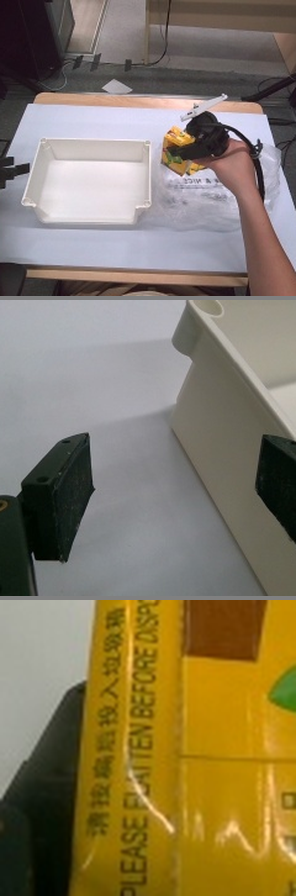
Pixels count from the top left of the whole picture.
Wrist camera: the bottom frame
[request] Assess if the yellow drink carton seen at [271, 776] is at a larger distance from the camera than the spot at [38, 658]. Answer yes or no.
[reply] No.
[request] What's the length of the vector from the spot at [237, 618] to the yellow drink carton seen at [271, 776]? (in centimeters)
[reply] Around 2.3 centimeters, point to point.
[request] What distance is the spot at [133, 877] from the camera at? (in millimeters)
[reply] Looks like 73 millimeters.
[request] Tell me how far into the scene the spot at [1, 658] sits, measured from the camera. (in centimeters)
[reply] Looks like 29.8 centimeters.
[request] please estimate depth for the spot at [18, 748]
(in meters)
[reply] It's about 0.284 meters away.
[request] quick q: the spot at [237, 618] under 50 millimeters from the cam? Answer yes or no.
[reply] No.
